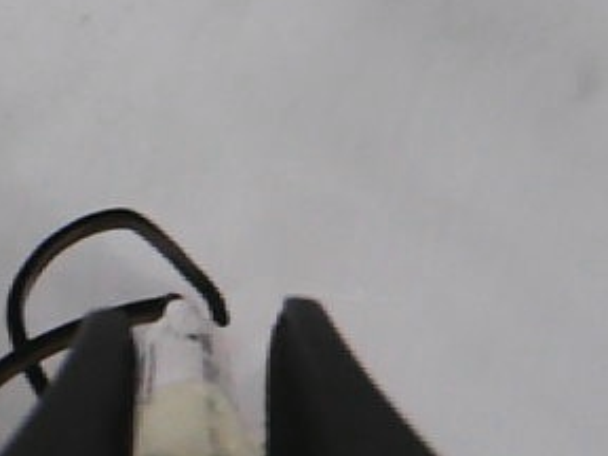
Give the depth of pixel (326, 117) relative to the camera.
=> Looks like 18.9 cm.
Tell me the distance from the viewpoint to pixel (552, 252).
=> The depth is 18.1 cm.
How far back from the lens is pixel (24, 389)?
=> Its depth is about 20.9 cm.
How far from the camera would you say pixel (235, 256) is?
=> Approximately 19.6 cm.
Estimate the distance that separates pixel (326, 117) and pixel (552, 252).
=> About 4.5 cm, straight-line.
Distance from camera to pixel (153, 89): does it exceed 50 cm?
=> no
